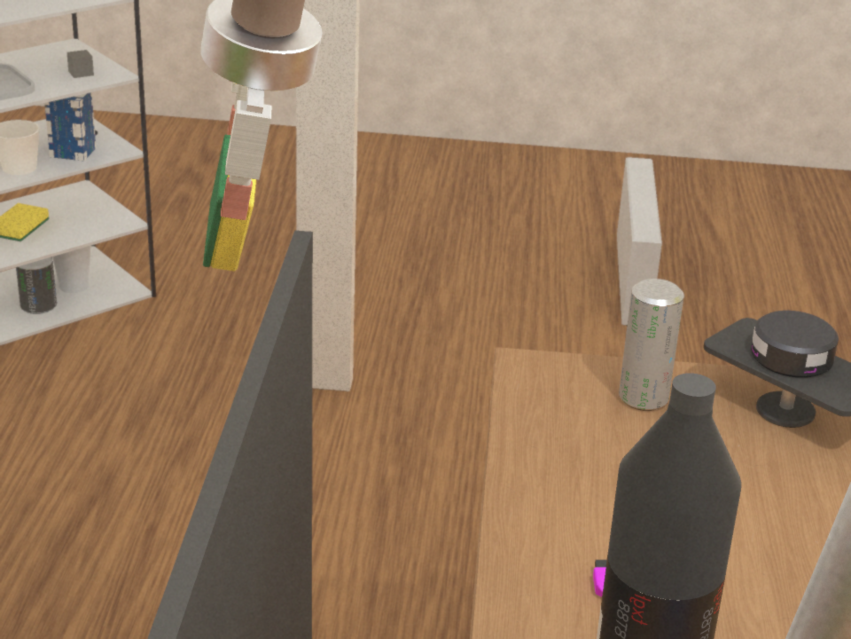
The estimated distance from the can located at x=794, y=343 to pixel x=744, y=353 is 6 centimetres.
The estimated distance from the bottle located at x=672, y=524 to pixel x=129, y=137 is 303 centimetres.
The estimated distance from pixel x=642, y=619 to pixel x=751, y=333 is 57 centimetres.
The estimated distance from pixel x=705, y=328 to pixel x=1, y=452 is 144 centimetres.
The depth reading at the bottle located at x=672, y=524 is 104 centimetres.
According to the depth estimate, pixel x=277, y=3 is 103 centimetres from the camera.
